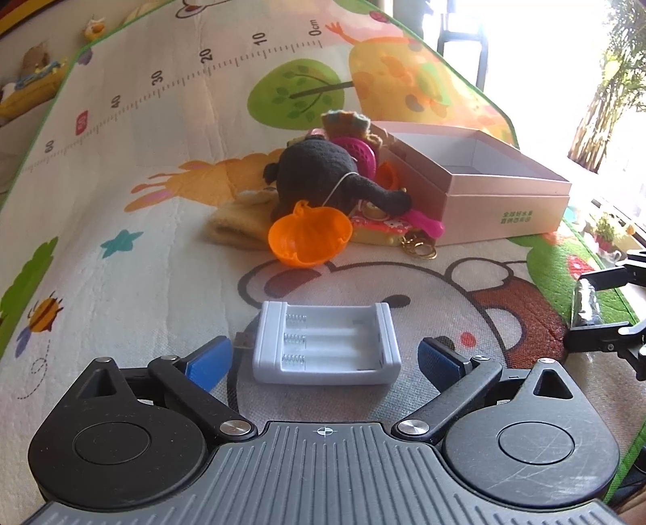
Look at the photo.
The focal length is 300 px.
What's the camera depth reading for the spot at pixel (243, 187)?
348 mm
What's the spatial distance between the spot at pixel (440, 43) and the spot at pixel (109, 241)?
3462 mm
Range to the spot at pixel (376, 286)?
216 mm
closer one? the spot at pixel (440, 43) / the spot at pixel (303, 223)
the spot at pixel (303, 223)
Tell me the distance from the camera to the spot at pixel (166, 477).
41 mm
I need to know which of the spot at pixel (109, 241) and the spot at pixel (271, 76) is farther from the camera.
the spot at pixel (271, 76)
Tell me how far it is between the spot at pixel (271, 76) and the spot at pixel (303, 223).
363 mm
